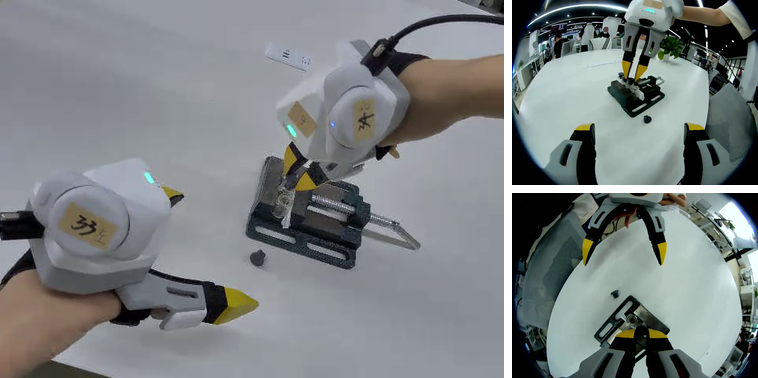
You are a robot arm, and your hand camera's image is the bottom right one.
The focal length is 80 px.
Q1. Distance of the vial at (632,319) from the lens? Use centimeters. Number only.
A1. 14

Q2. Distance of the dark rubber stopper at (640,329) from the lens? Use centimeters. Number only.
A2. 12

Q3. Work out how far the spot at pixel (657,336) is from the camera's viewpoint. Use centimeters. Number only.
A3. 8

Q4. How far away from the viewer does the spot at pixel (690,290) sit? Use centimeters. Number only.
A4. 21

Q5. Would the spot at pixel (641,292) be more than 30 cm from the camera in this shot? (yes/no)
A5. No.

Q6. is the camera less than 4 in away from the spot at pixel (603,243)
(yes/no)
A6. No.

